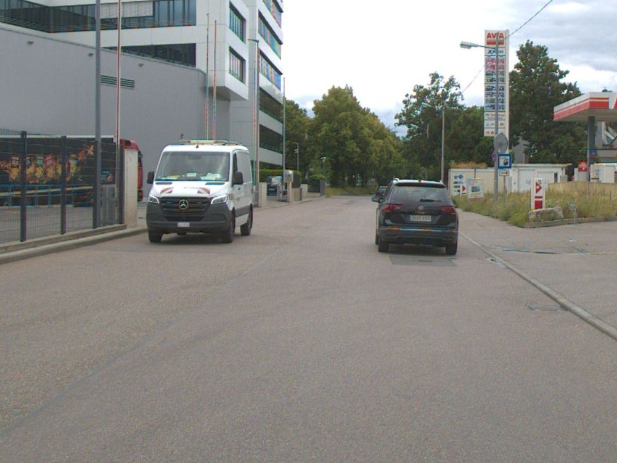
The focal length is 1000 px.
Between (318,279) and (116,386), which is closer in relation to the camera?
(116,386)

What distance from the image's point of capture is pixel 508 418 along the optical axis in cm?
671

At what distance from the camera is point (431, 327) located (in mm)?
10998

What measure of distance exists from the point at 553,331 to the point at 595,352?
126 cm

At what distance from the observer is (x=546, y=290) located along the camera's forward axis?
50.1 feet

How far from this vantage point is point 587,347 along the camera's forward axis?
388 inches

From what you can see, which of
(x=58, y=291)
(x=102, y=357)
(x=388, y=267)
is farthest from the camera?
(x=388, y=267)

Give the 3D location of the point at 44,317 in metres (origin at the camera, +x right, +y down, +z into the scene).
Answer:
(-2.86, 0.89, 11.21)

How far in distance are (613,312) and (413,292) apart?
3.14 m

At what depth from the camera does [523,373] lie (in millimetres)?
8393

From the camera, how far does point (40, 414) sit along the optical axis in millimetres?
6724

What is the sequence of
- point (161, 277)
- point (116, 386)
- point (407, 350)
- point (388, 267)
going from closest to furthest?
point (116, 386) < point (407, 350) < point (161, 277) < point (388, 267)

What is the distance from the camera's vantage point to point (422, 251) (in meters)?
22.7

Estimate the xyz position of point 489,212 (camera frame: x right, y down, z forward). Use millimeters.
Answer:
(7891, -794, 42848)

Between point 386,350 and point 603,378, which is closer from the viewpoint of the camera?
point 603,378

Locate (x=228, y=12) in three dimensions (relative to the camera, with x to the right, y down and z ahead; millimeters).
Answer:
(-6164, -16301, 77893)

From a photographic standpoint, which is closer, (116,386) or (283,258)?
(116,386)

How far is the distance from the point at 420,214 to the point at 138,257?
6.08 meters

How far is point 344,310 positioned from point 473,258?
8.98 m

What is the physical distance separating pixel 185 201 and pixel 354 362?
15.5m

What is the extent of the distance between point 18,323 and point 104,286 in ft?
11.8

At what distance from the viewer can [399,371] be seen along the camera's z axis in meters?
8.37

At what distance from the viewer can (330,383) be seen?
782cm
